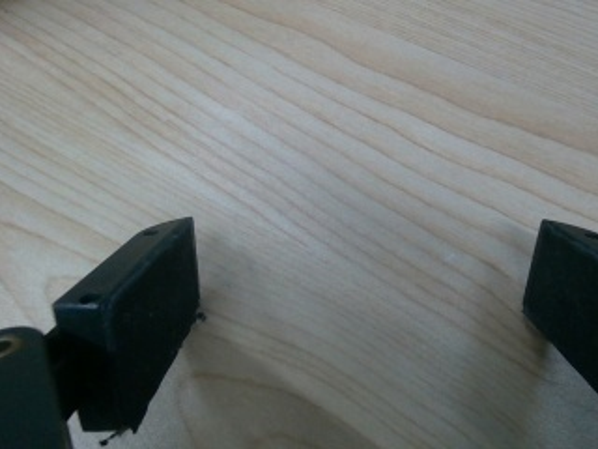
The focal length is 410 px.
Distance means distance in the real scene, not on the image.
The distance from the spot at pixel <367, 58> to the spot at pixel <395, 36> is 0.016 meters.
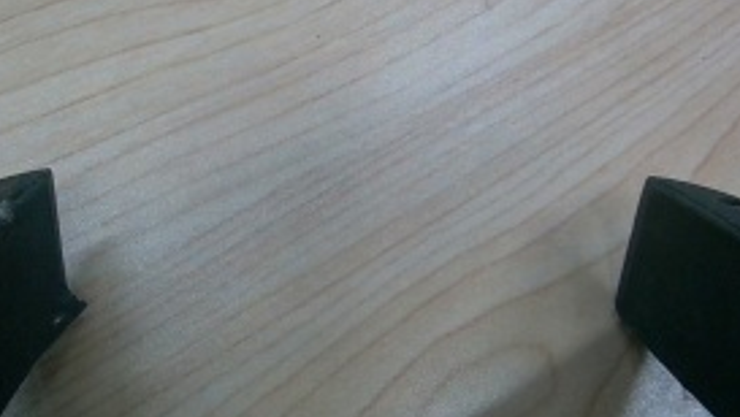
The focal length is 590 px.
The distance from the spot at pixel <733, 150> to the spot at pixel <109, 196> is 0.117 meters.
